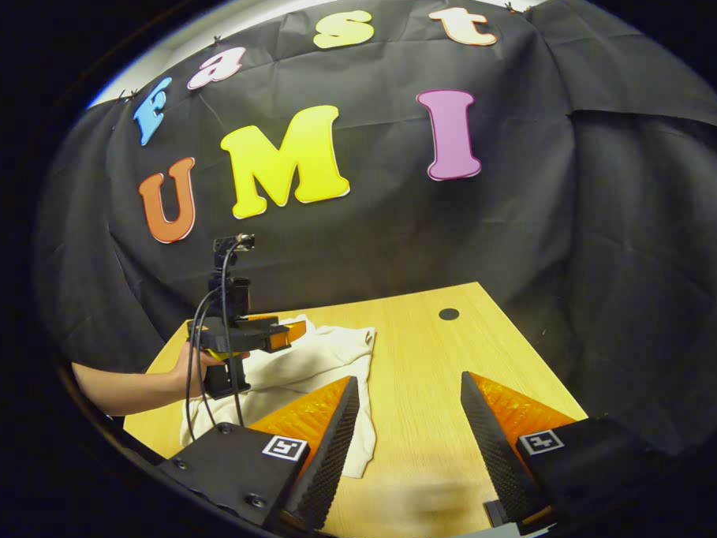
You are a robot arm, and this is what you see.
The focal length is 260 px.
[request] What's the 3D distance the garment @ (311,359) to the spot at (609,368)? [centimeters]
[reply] 83.5
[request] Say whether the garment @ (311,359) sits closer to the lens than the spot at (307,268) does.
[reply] Yes
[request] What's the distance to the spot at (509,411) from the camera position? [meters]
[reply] 0.083
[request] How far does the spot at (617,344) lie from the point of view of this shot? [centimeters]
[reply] 38.8
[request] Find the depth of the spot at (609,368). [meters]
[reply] 0.401
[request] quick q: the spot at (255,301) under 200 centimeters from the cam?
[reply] Yes
